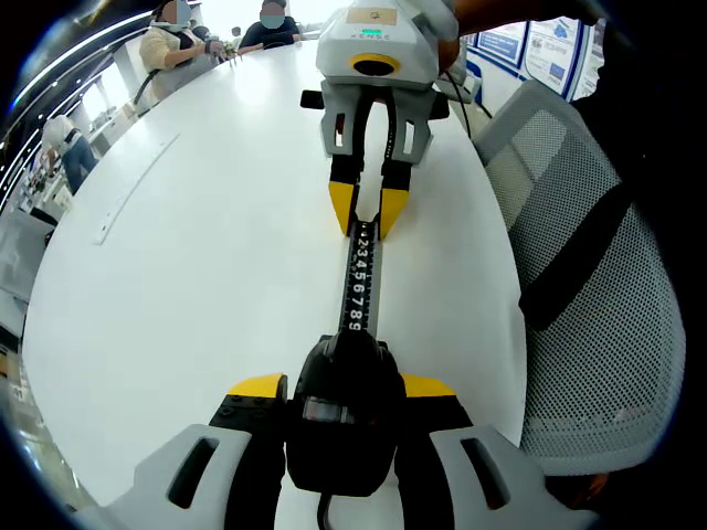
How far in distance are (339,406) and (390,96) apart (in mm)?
196

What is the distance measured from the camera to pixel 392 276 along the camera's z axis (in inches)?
7.72

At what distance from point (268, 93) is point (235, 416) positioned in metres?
0.60

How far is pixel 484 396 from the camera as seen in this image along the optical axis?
14.7 centimetres

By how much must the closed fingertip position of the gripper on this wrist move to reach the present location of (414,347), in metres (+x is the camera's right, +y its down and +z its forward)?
(0.048, 0.003, 0.054)

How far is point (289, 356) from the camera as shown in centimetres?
16.6

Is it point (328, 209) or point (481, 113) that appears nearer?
point (328, 209)

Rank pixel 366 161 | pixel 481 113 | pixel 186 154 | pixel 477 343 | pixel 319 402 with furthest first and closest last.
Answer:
pixel 481 113 → pixel 186 154 → pixel 366 161 → pixel 477 343 → pixel 319 402

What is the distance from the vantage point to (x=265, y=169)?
265 millimetres

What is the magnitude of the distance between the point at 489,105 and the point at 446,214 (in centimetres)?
273.3

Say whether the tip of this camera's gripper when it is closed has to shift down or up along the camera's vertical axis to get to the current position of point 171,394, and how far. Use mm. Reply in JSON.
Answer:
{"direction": "down", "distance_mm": 56}

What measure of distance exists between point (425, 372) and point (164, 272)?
0.912ft

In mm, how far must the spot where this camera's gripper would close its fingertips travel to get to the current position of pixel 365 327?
58

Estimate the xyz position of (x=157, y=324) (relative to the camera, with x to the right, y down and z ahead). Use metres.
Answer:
(-0.194, 0.056, 0.173)

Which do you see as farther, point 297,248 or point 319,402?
point 297,248

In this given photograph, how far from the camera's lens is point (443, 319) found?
0.18m

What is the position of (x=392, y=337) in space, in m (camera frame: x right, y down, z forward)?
(0.034, 0.053, 0.173)

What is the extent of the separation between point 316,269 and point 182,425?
0.19 m

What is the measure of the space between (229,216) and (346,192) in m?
0.14

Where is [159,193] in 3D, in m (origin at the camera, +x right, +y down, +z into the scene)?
(-0.299, -0.118, 0.266)

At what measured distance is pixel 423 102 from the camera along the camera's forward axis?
0.14 metres

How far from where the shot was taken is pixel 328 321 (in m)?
0.18

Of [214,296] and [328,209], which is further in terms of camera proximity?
[328,209]

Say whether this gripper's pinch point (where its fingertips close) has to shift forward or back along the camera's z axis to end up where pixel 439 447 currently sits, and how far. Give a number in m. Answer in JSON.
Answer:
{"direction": "back", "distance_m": 0.064}

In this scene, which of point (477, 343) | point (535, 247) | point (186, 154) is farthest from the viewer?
point (186, 154)

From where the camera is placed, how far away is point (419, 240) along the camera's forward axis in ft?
0.70

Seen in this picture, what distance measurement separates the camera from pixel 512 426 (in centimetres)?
13.1
